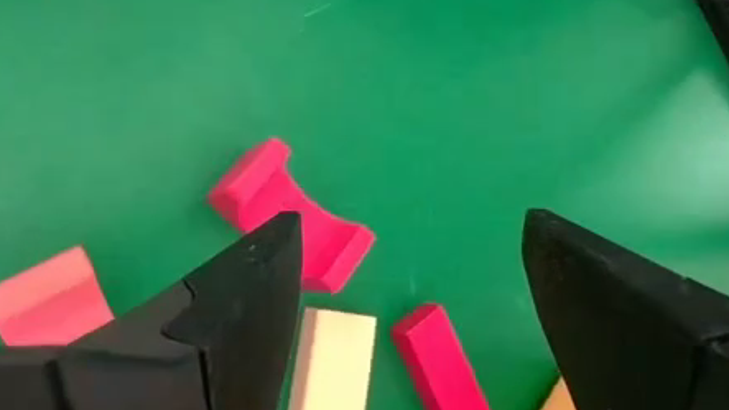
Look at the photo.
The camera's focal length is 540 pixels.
Left/right direction to push the pale tan bar seen at x=329, y=371 to the pink wedge-like block seen at x=38, y=297: left.
From the camera's view, relative to the pink wedge-like block seen at x=38, y=297, the red bar seen at x=443, y=371 is on the right.
The gripper backs away from the pink arch-shaped wooden block seen at x=318, y=237 by moving to the right.
For the pale tan bar seen at x=329, y=371 versus the pink arch-shaped wooden block seen at x=318, y=237 in the camera frame, the vertical direction is down.
Vertical direction in the photo, the pink wedge-like block seen at x=38, y=297 to the red bar seen at x=443, y=371: down.
